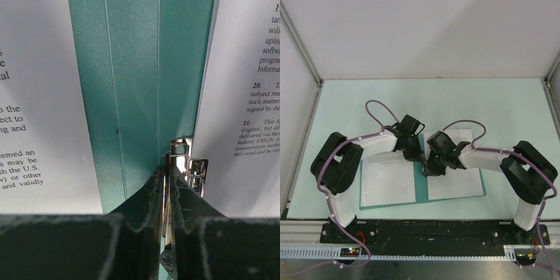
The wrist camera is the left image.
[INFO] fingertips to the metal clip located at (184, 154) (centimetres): 1.6
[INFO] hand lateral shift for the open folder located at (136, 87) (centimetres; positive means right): -1.3
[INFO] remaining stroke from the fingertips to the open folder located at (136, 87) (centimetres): 0.9
